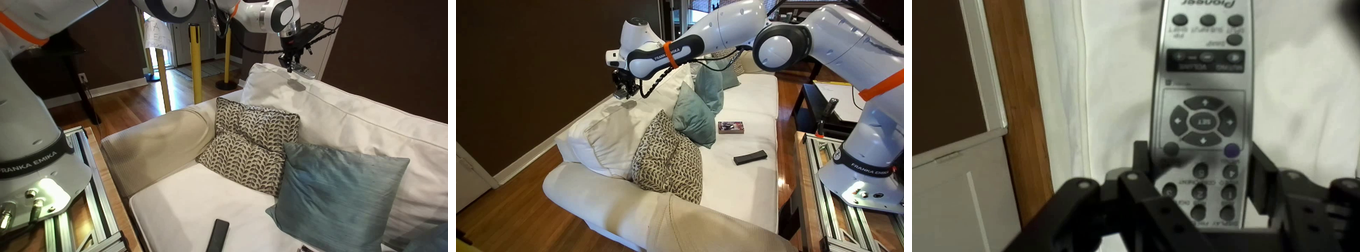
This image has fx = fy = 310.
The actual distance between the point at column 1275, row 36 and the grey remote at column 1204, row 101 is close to eleven centimetres.
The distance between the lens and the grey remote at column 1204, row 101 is fifteen centimetres.
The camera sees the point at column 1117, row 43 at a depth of twenty-four centimetres.
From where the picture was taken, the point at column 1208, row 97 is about fifteen centimetres away.
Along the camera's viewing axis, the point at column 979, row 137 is one hundred sixty-one centimetres out.
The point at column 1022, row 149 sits one hundred seventy-three centimetres from the camera.
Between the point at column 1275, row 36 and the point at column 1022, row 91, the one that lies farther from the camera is the point at column 1022, row 91.
